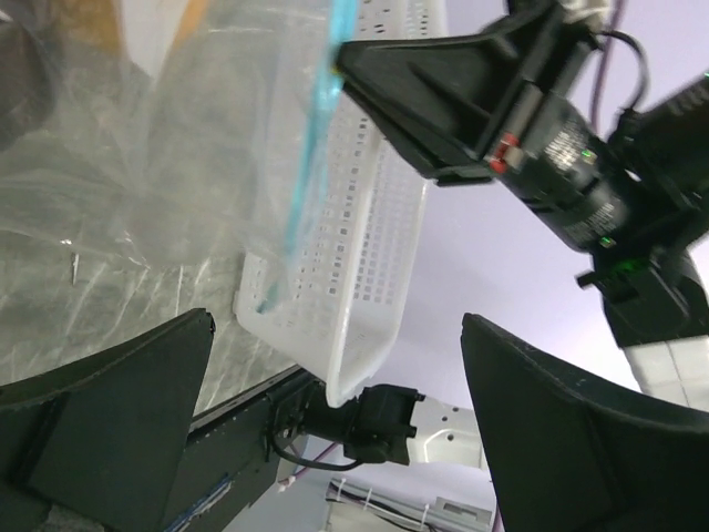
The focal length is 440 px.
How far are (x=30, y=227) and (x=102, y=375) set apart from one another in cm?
13.2

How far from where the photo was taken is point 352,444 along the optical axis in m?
0.501

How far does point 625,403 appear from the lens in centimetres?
7.4

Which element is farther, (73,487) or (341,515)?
(341,515)

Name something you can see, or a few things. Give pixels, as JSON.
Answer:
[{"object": "bag", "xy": [166, 166]}]

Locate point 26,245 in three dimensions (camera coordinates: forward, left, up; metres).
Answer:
(0.179, 0.137, 0.010)

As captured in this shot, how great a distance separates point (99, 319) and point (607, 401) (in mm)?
231

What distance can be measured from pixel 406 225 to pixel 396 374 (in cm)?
40.0

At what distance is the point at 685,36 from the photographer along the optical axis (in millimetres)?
686

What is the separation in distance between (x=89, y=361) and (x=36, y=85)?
13.9 centimetres

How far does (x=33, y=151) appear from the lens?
175mm

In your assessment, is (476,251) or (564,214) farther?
(476,251)

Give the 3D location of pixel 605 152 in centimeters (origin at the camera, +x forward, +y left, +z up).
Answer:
(24.5, -14.4, 6.6)

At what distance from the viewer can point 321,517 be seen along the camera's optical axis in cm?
81.5

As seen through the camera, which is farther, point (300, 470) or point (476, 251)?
point (476, 251)

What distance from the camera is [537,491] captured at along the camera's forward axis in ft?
0.287

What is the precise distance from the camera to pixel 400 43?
0.655ft

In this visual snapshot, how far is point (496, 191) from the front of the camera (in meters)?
0.764
